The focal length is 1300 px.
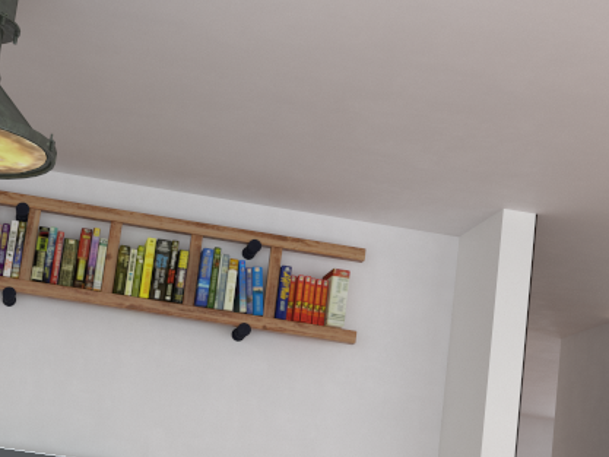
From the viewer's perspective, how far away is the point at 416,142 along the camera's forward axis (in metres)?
4.75

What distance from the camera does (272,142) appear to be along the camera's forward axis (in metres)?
4.91

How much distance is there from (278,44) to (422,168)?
1.22 meters

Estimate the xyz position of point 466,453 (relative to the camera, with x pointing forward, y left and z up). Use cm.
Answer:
(536, -66, -92)

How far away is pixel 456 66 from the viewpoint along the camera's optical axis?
4024 millimetres

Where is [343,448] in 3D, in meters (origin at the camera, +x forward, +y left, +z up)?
(5.63, -0.17, -0.96)

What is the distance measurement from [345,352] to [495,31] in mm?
2288

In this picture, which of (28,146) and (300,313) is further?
(300,313)

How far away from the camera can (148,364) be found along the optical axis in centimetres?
553

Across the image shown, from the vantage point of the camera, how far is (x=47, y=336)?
546cm

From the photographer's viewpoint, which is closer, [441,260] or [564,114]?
[564,114]

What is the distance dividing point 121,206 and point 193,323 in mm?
603

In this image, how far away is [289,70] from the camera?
419 cm

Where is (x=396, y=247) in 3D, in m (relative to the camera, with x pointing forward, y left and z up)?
(5.89, -0.41, -0.09)

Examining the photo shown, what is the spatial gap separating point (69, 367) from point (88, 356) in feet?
0.31

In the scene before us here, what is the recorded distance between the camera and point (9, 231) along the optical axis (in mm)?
5397

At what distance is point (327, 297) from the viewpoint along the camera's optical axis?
5600 mm

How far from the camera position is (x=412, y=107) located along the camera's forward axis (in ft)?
14.4

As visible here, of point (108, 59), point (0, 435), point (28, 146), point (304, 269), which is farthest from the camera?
point (304, 269)

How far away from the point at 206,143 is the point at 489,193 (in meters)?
1.15

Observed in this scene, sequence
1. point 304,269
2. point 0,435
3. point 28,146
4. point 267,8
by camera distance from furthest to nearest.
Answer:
point 304,269 > point 0,435 > point 267,8 > point 28,146

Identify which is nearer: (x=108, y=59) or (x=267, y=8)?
(x=267, y=8)

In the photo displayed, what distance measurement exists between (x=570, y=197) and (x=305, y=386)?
1.37 meters
